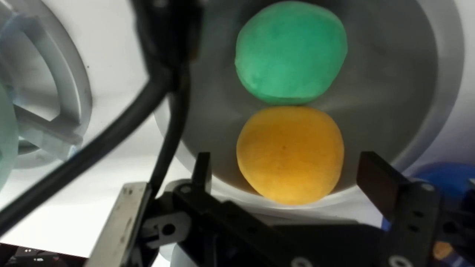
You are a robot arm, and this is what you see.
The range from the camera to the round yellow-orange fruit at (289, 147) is 0.148 meters.
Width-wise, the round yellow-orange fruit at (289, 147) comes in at 0.061 meters.
